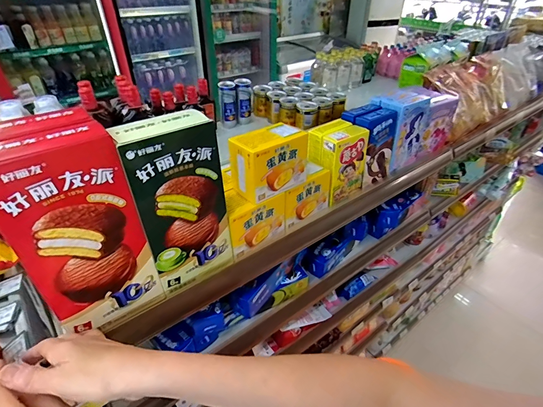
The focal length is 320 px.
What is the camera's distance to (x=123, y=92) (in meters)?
0.73

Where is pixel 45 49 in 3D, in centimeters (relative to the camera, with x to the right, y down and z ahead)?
(-119.2, -81.2, 169.5)

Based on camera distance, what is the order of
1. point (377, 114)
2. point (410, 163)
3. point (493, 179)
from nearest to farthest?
point (377, 114) → point (410, 163) → point (493, 179)

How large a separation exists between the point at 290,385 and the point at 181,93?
2.586ft

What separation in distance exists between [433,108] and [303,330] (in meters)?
0.59

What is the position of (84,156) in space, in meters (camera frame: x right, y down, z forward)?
(-0.179, -0.045, 0.309)

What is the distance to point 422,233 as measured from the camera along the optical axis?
1.12 metres

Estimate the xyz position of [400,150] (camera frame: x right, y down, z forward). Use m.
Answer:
(0.280, -0.116, 0.700)

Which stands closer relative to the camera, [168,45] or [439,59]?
[439,59]

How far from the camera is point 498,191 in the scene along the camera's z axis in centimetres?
136.4

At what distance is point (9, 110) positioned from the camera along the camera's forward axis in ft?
2.14

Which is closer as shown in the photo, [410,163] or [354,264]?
[410,163]

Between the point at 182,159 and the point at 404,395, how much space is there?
329mm

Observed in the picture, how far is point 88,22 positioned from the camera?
1748mm

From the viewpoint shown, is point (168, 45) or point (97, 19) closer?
point (97, 19)

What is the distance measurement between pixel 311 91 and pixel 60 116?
2.764 feet

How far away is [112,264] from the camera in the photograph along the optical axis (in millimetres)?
371

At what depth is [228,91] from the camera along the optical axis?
95.5 cm

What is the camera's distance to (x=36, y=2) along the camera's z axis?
1.58 m

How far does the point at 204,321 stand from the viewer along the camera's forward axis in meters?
0.54

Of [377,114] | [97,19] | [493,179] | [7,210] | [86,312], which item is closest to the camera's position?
[7,210]

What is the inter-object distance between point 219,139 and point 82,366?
0.84m

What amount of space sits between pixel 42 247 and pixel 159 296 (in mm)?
167
